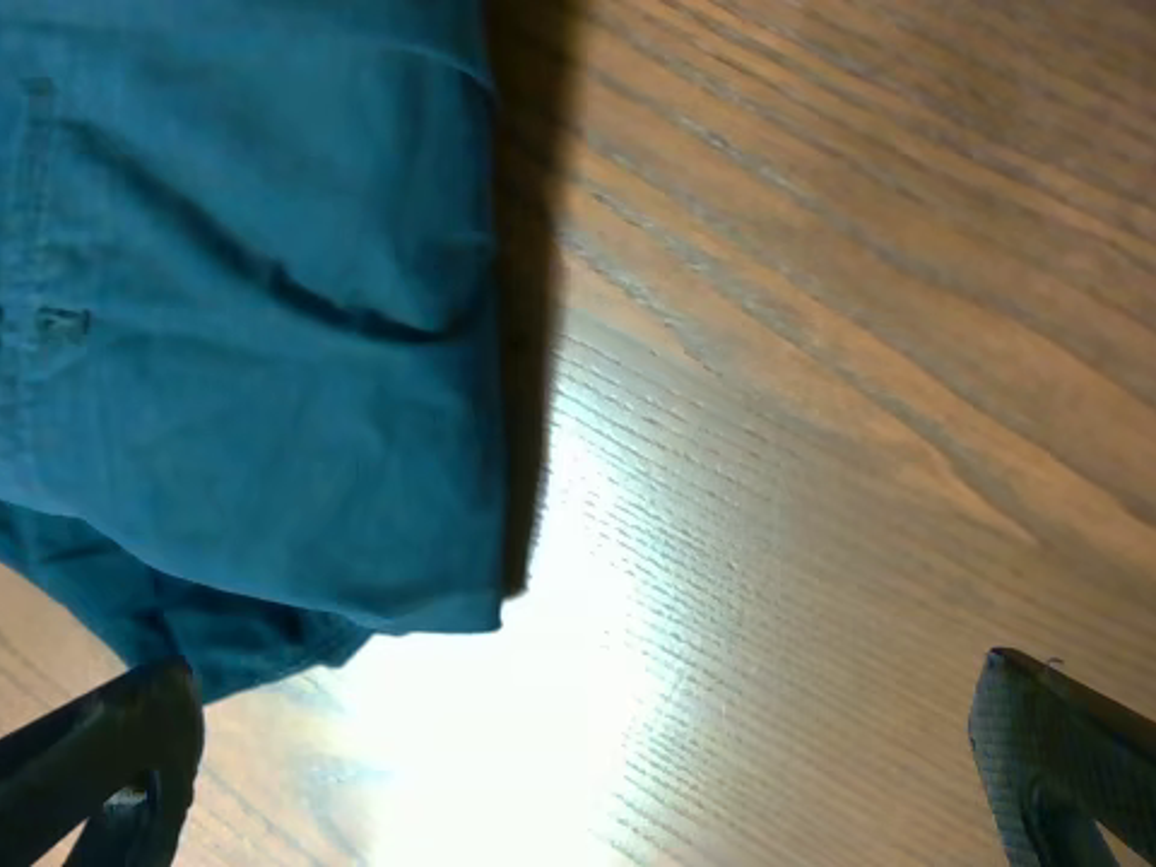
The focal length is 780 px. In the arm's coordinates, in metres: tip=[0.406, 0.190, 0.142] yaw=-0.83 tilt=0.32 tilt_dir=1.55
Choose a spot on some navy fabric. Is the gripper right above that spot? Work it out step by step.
Navy fabric: at (157, 352)
Where the gripper would land: (700, 443)
Gap right in the picture ≈ -0.153 m
Gap up in the picture ≈ 0.028 m
Picture right, in the arm's axes = (cos(yaw), sin(yaw)) = (cos(-0.83), sin(-0.83)) = (0.675, -0.738)
Picture up, in the arm's axes = (-sin(yaw), cos(yaw)) = (0.738, 0.675)
Move = gap right × picture right + gap up × picture up = -0.153 × (0.675, -0.738) + 0.028 × (0.738, 0.675) = (-0.083, 0.132) m
Goal = tip + move = (0.406, 0.190) + (-0.083, 0.132) = (0.323, 0.322) m
Length of the move = √((-0.083)² + 0.132²) = 0.156 m
Lined up (within 0.02 m)? 0.156 ≥ 0.02, so no
